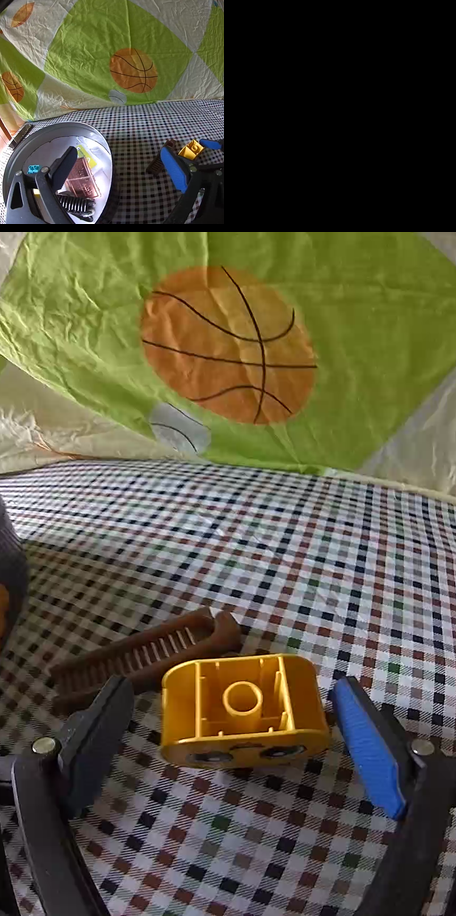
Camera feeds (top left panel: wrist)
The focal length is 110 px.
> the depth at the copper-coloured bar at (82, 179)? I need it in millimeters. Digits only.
135
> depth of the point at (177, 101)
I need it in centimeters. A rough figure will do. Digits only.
37
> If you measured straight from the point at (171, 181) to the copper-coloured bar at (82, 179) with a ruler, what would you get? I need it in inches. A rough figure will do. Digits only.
6
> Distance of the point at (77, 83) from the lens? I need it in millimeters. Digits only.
340
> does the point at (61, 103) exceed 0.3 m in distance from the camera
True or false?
true
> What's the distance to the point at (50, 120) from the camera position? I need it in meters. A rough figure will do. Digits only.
0.40
